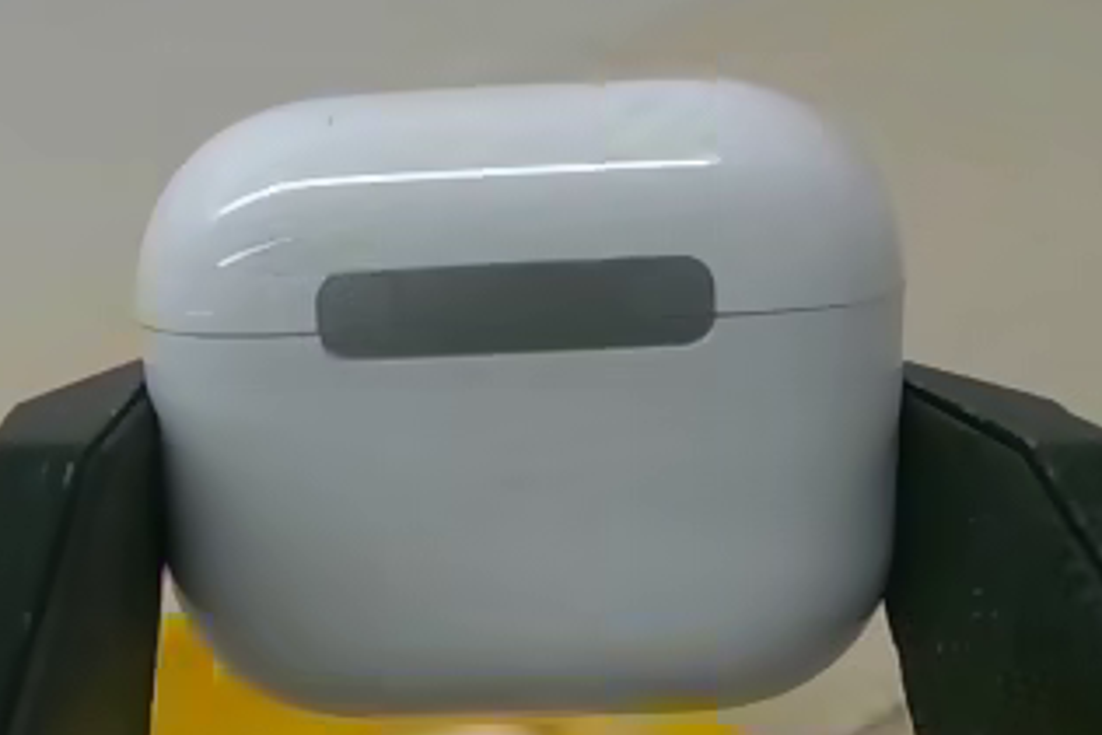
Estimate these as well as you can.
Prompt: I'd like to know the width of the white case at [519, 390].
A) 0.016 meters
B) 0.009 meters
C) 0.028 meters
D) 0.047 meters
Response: D

